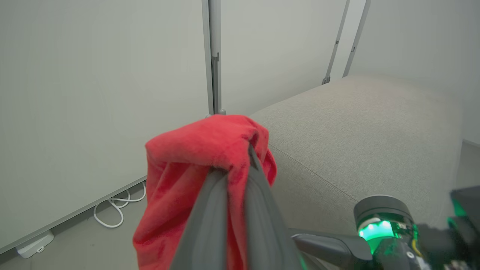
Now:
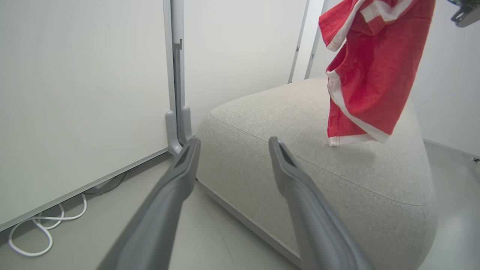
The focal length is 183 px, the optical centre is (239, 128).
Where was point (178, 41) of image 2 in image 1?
[216, 54]
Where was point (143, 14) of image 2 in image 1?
[187, 37]
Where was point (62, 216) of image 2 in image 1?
[129, 199]
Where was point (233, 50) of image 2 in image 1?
[267, 54]
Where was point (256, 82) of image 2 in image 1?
[290, 81]
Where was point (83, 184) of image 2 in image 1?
[143, 175]
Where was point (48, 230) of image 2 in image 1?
[120, 208]
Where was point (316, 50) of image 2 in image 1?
[358, 42]
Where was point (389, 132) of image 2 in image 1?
moved
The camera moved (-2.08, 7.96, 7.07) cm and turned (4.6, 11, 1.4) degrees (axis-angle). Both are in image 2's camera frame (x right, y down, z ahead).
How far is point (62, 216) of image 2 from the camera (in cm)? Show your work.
Same point in image 1: (129, 199)
Lens distortion: too large to triangulate
Depth by eye ~ 53.7 cm
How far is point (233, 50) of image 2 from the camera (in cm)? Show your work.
Same point in image 1: (267, 54)
Lens distortion: small
With the camera's turn undone = (267, 54) rotated by (-4.6, -11, -1.4) degrees = (230, 71)
Shift in y = 71 - 50 = 21 px
Pixels from centre = 71 - 128 = -57 px
Depth = (focal length * move down - pixels from centre * move ahead) / shift = (183 * 7.96 - (-57) * 7.07) / 21 = (1456.68 - (-402.99)) / 21 = 1859.67 / 21 = 88.6 cm
